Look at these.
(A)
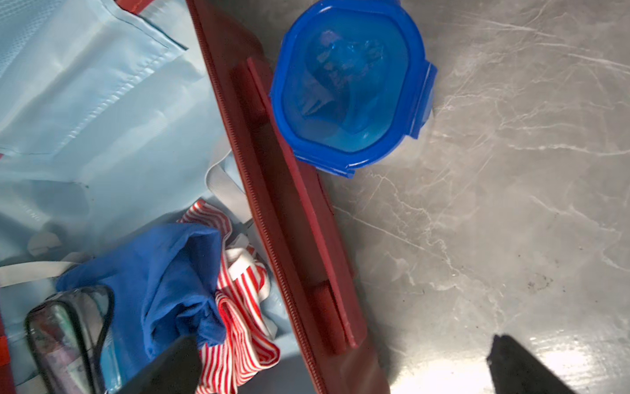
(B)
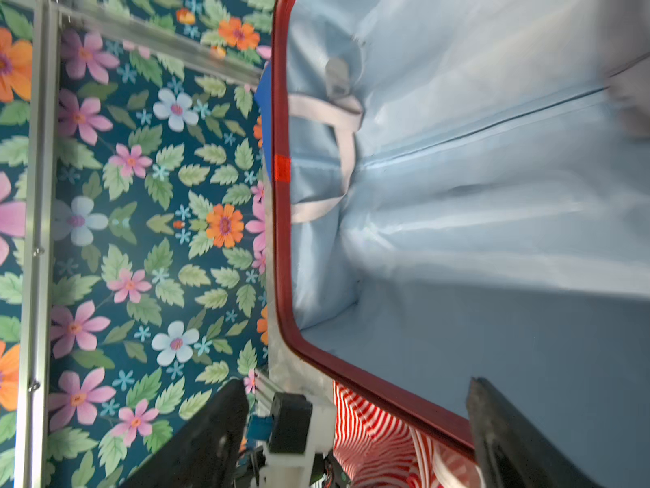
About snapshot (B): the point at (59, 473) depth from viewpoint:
57 centimetres.
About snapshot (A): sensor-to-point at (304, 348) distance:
19 centimetres.
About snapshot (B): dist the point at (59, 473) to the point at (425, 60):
88 centimetres.
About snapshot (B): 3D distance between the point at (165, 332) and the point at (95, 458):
23 centimetres.
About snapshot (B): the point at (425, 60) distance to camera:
28 centimetres.
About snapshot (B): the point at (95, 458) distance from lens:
60 centimetres.
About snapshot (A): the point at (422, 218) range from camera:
27 centimetres.
